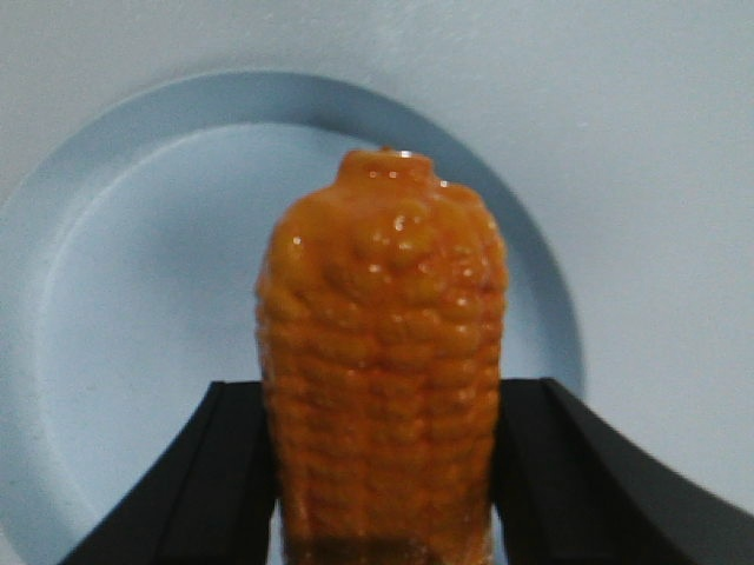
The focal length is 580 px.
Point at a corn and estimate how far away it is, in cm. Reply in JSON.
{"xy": [383, 281], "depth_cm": 8.5}
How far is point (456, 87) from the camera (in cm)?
18.0
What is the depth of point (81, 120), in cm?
18.1
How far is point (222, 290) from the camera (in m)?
0.182
